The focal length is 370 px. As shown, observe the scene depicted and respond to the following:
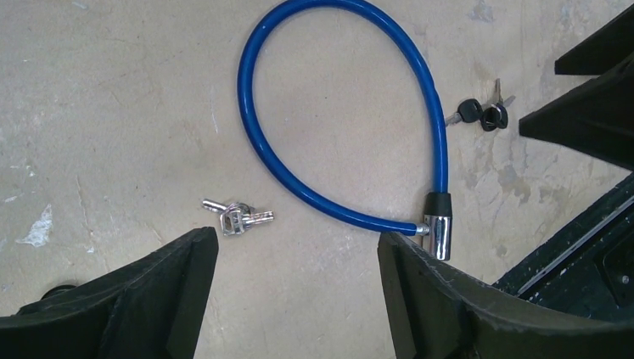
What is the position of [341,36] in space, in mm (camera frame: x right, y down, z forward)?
(21, -124, 317)

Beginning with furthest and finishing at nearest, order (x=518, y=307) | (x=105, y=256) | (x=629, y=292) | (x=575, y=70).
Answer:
(x=629, y=292), (x=575, y=70), (x=105, y=256), (x=518, y=307)

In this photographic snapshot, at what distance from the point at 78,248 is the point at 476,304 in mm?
272

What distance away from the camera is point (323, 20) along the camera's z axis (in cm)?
31.1

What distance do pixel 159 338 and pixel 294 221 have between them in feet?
0.69

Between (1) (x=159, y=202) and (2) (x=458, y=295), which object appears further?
(1) (x=159, y=202)

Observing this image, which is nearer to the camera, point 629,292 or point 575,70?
point 575,70

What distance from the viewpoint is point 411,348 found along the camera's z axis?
0.335 feet

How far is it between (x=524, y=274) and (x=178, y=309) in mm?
383

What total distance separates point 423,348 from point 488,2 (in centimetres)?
38.2

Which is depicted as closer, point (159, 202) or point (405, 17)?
point (159, 202)

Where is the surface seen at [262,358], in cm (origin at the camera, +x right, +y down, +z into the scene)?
(-4.4, 14.6, 29.8)

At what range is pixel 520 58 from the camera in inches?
14.92

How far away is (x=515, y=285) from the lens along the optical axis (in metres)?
0.38

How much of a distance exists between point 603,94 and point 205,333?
315mm

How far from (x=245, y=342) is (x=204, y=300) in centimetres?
18.3

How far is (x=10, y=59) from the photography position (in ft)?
0.80

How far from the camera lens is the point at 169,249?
0.11 m

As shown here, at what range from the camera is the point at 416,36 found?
340 mm

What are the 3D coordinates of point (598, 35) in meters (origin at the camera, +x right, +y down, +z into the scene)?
(0.214, -0.109, 0.274)

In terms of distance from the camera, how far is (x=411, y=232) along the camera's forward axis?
32.4 cm

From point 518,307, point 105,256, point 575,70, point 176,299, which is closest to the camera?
point 518,307

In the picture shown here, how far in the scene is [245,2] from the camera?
29.1cm
